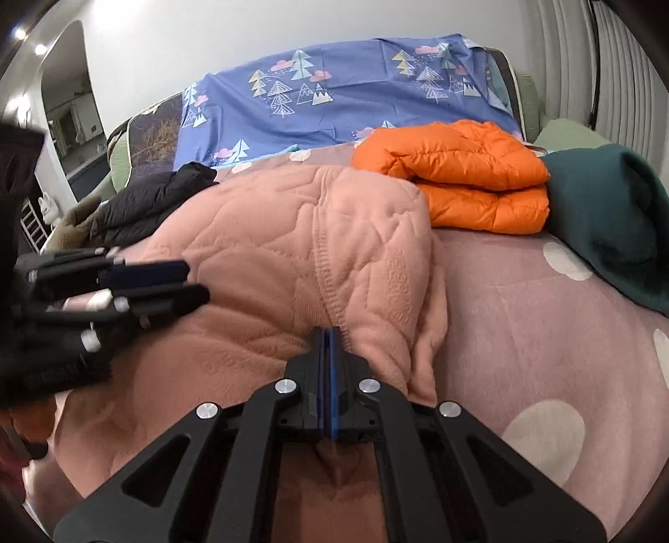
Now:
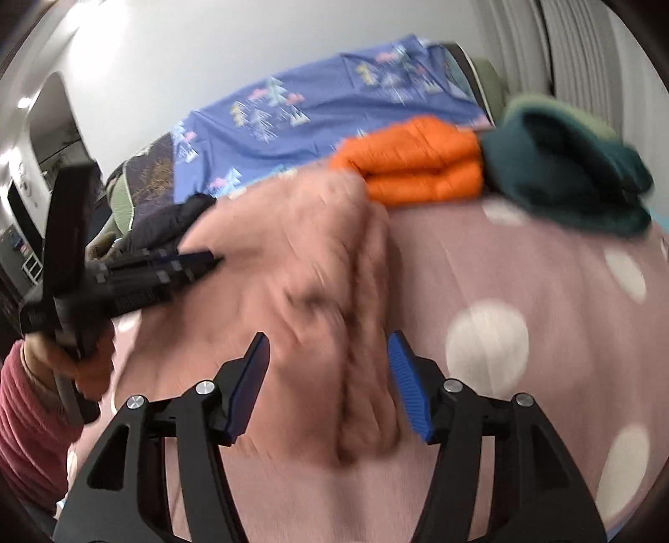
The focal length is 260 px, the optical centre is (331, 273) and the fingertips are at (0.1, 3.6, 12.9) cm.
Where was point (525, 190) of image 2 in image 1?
[598, 243]
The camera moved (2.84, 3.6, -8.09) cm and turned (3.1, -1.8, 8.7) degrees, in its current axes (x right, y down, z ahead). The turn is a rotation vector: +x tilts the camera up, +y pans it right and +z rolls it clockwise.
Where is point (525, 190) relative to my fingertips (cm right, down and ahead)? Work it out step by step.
Same point in image 1: (598, 243)
Lens distortion: too large to triangulate
Depth ≈ 21.6 cm
Right of the camera ≈ 21.4 cm
Down from the camera ≈ -9.2 cm
From the fingertips = (right, down, depth) - fingertips = (21.4, -9.2, 21.6) - (0.1, 3.6, 12.9) = (21.3, -12.8, 8.7) cm
Is that point where the fingertips would close? no
